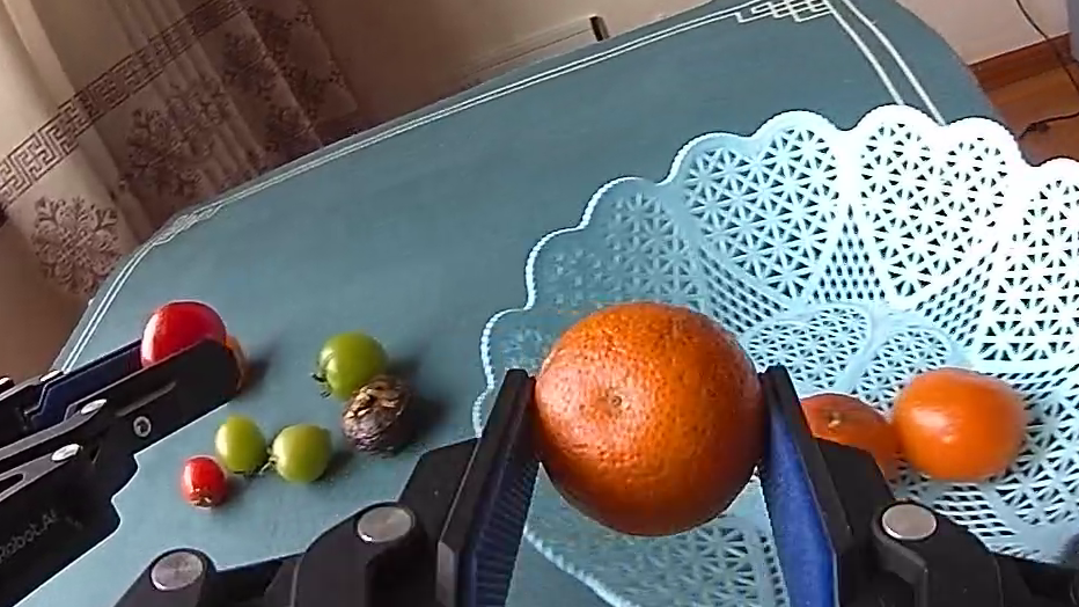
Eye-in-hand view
Prompt: When the pale blue lattice basket at column 874, row 254 is moved to the orange at column 650, row 401, does it go right or left in the photo?
Response: left

Prompt: Hey, can you tell me if the orange at column 650, row 401 is wider than 6.6 cm? (yes/no)
Response: no

Prompt: camera-relative depth of the pale blue lattice basket at column 874, row 254 versus the orange at column 650, row 401: farther or closer?
Response: farther

